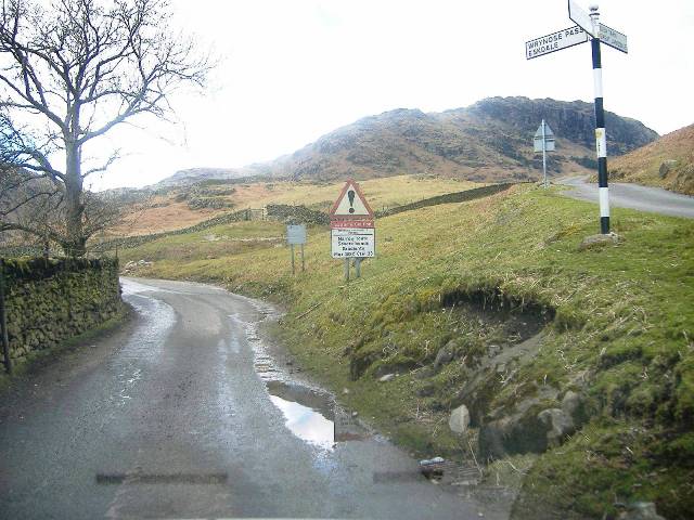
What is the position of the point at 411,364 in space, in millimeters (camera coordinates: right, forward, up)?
(869, 8125, -1409)

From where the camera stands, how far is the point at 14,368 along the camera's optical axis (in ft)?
33.7

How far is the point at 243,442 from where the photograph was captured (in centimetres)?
646

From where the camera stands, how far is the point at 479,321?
8.08 meters

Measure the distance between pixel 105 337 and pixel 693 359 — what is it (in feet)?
44.0

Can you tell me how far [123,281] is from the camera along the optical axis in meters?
41.8

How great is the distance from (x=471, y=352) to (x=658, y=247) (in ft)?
10.3

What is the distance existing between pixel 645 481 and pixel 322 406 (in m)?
4.63

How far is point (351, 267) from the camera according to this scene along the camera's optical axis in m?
21.2

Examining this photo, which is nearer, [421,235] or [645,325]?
[645,325]

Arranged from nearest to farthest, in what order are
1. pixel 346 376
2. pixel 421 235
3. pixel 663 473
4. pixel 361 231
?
1. pixel 663 473
2. pixel 346 376
3. pixel 361 231
4. pixel 421 235

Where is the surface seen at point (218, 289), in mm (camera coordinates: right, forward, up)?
(-6737, 31641, -1563)

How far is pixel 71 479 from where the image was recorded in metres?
5.42

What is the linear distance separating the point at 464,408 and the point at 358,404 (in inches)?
72.7

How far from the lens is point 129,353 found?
12.4 metres

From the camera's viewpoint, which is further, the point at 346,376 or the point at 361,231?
the point at 361,231

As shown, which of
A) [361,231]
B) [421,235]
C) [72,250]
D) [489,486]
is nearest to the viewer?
[489,486]

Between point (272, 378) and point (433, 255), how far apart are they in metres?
8.18

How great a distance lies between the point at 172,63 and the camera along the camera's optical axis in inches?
832

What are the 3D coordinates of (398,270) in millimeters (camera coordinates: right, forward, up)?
(1359, 15922, -272)

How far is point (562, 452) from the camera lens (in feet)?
15.4

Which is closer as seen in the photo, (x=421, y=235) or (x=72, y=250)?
(x=72, y=250)

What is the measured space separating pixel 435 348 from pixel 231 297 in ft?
64.4
